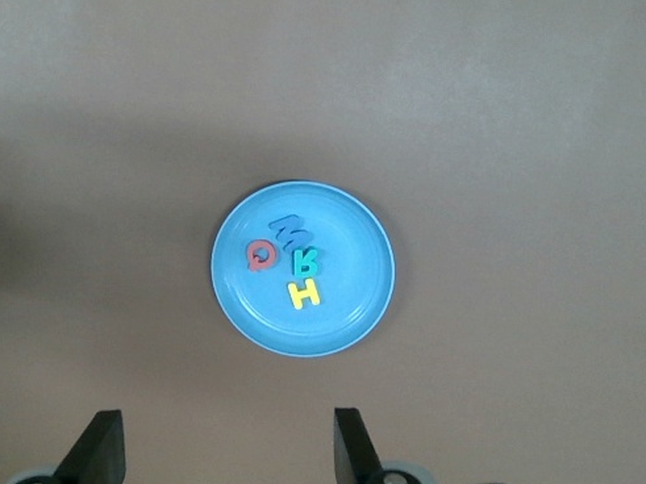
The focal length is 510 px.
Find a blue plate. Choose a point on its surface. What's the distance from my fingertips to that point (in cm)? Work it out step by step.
Where the fingertips would meet: pixel (228, 426), depth ≈ 16.4 cm
Blue plate: pixel (365, 305), depth ≈ 55.9 cm
Forward = object depth - fingertip depth = 55.9 - 16.4 = 39.5 cm
Right of the fingertips ≈ 12.4 cm
Down from the fingertips ≈ 1.1 cm
Distance = sqrt(forward^2 + right^2 + down^2) = sqrt(39.5^2 + 12.4^2 + 1.1^2) = 41.4 cm
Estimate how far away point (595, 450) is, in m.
0.567
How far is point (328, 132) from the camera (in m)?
0.535
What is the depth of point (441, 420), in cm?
58.8
